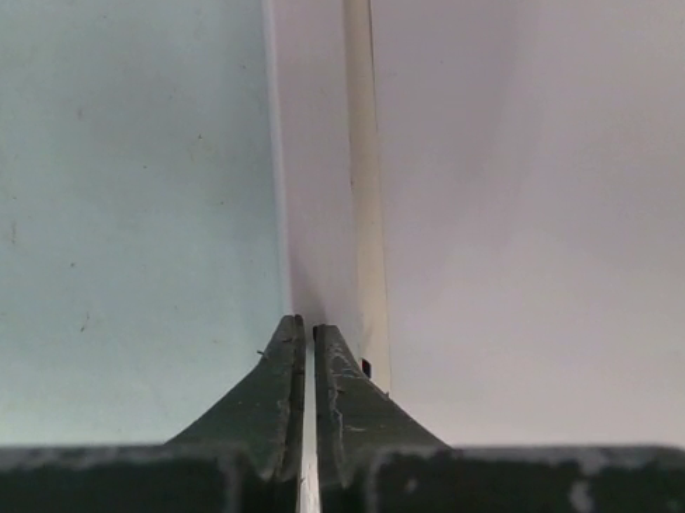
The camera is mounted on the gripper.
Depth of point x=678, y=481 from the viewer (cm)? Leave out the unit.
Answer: 3.3
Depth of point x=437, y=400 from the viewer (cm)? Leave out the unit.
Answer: 17.8
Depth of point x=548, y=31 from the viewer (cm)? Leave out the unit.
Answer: 17.1
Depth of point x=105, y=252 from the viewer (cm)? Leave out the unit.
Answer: 16.4
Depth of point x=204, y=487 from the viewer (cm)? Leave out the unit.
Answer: 3.2
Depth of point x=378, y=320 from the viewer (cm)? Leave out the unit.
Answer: 17.2
